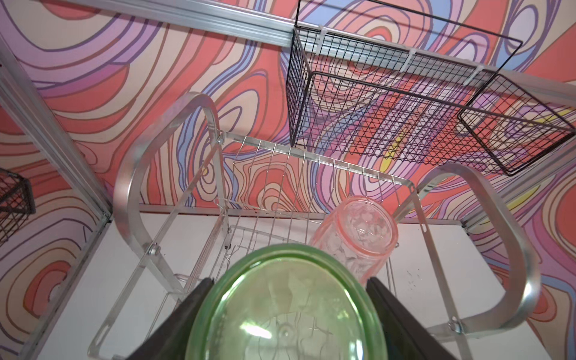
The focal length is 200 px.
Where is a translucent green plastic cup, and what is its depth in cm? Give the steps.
Location: (319, 308)
Endpoints: (203, 301), (370, 301)
Size in pixels = 370 − 203 = 167 px
Actual size ≈ 6.3 cm
Distance from the camera = focal length × actual size / size in pixels = 200 × 6.3 / 167 = 7.5 cm
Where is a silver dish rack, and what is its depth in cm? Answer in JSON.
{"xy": [283, 219], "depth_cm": 61.8}
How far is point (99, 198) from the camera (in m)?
0.511
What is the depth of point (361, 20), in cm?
33.0
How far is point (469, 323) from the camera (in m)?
0.184
